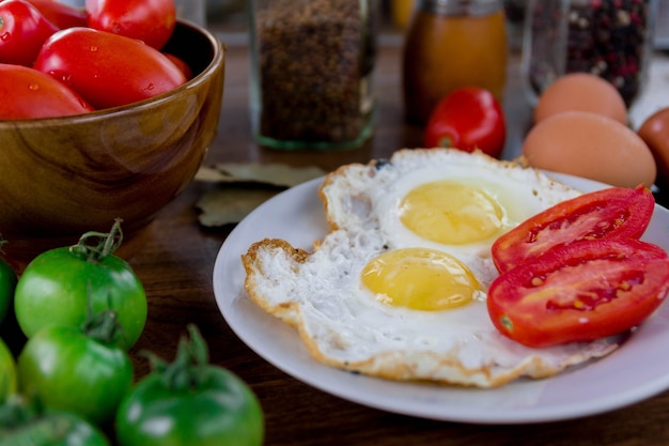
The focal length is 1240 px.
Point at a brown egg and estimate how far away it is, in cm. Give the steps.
Location: (590, 149)
Endpoints: (527, 135), (654, 164)
Span in the image = √((654 − 527)² + (164 − 135)²) = 130 px
Actual span ≈ 6.0 cm
Distance = focal length × actual span / span in the image = 1240 × 6.0 / 130 = 57.2 cm
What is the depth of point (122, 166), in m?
0.48
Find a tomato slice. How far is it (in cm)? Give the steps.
Location: (577, 224)
Endpoints: (492, 251), (654, 200)
Span in the image = √((654 − 492)² + (251 − 200)²) = 170 px
Actual span ≈ 6.8 cm
Distance = focal length × actual span / span in the image = 1240 × 6.8 / 170 = 49.6 cm
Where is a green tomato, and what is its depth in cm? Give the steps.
Location: (78, 290)
Endpoints: (16, 287), (145, 294)
Span in the image = √((145 − 16)² + (294 − 287)²) = 129 px
Actual span ≈ 4.5 cm
Distance = focal length × actual span / span in the image = 1240 × 4.5 / 129 = 43.3 cm
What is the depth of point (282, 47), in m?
0.64
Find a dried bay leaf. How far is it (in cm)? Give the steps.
Location: (259, 173)
Endpoints: (197, 173), (326, 172)
Span in the image = √((326 − 197)² + (173 − 172)²) = 129 px
Actual span ≈ 6.5 cm
Distance = focal length × actual span / span in the image = 1240 × 6.5 / 129 = 62.5 cm
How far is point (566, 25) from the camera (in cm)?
69.2
